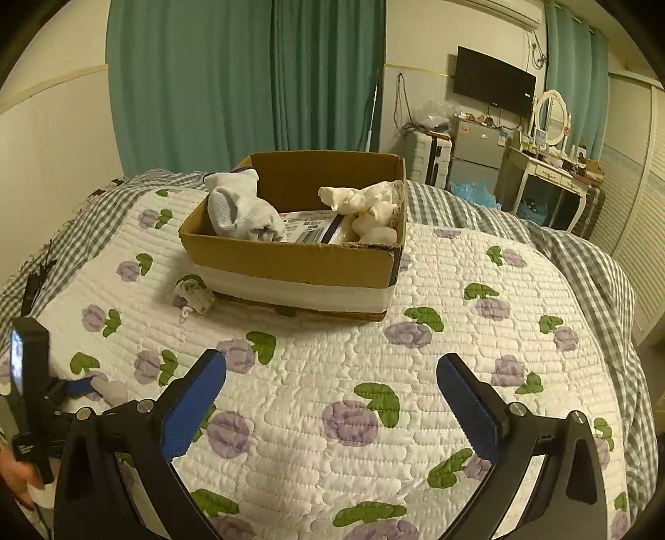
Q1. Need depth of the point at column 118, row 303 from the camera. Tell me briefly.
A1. About 1ft from the camera.

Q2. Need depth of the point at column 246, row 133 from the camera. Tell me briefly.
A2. About 5ft from the camera.

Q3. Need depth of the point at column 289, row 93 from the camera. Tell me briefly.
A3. About 6ft from the camera.

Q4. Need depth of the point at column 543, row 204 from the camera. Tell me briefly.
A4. About 5ft from the camera.

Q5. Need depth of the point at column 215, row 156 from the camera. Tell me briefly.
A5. About 4ft from the camera.

